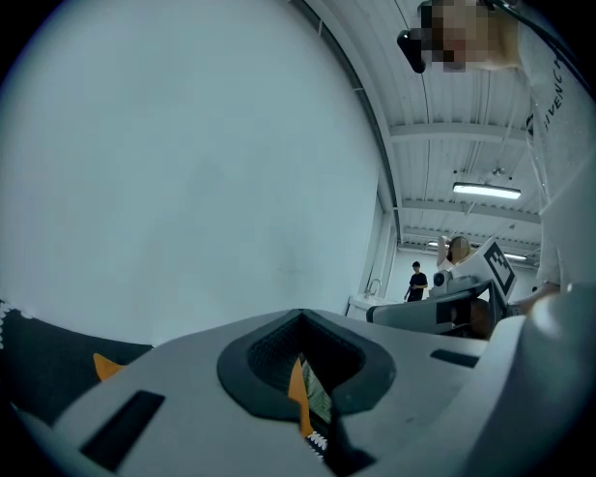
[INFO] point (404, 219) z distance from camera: 353.9 centimetres
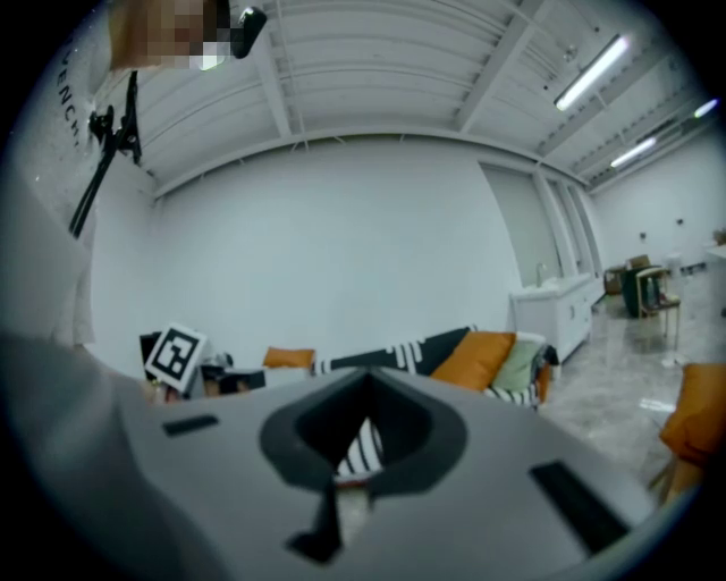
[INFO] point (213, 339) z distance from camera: 112.6 centimetres
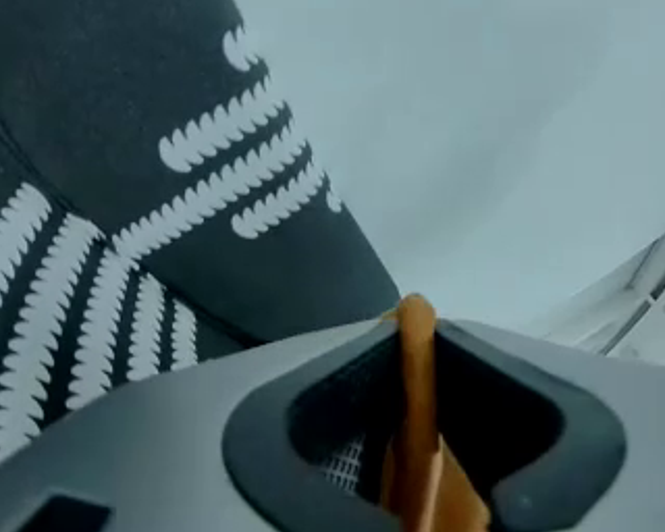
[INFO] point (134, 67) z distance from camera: 27.0 centimetres
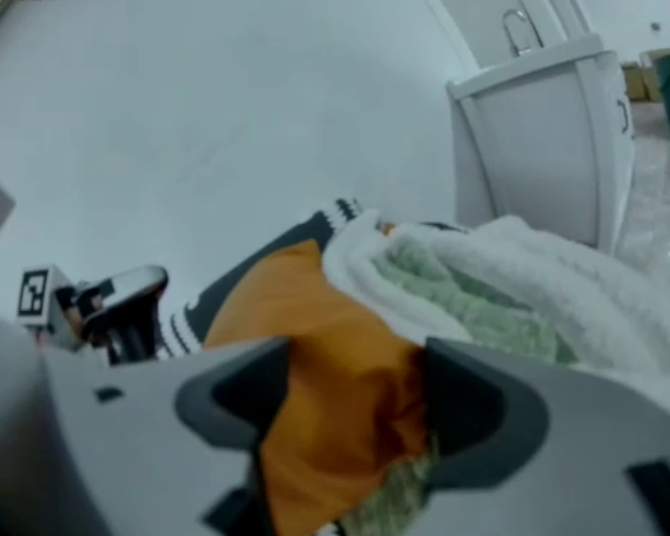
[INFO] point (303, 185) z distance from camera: 54.4 centimetres
